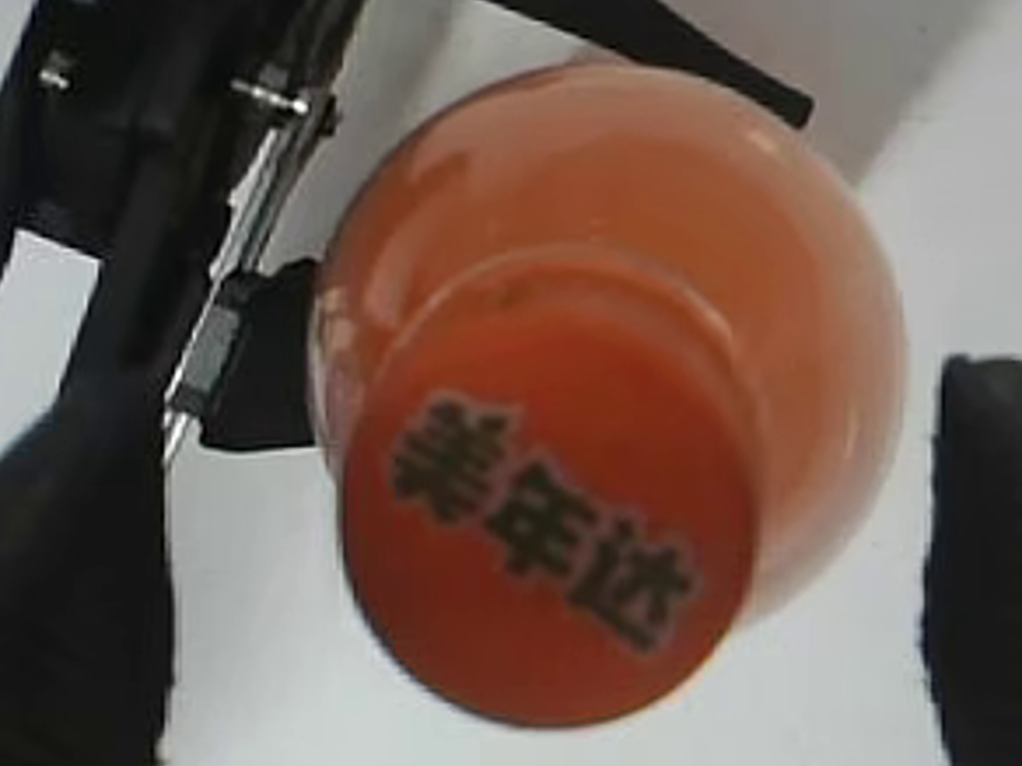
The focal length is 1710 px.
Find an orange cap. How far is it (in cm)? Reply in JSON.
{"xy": [551, 459], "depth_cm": 10.9}
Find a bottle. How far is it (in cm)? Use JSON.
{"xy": [607, 344], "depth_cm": 11.0}
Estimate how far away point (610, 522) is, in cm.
10.9
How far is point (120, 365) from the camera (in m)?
0.254
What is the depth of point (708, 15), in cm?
35.0
